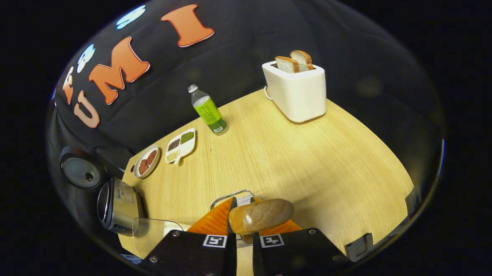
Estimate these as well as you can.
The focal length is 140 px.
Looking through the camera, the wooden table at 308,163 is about 26.2 cm away.
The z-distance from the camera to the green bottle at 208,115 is 38.7 cm.
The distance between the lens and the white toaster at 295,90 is 26.6 cm.
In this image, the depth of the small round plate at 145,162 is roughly 50.9 cm.
